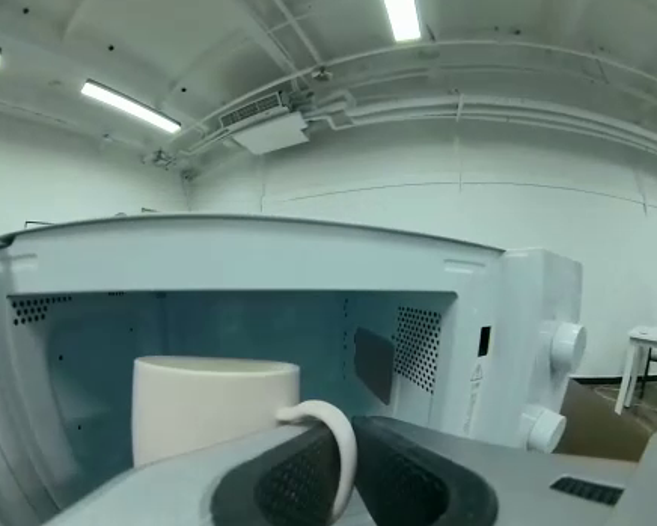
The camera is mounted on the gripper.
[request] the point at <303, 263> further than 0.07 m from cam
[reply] yes
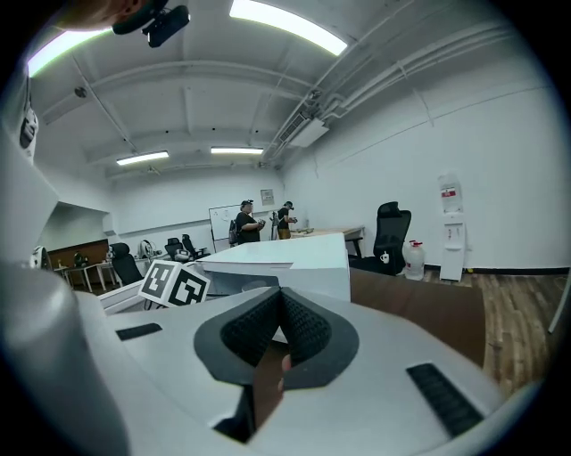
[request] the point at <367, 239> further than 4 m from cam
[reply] no
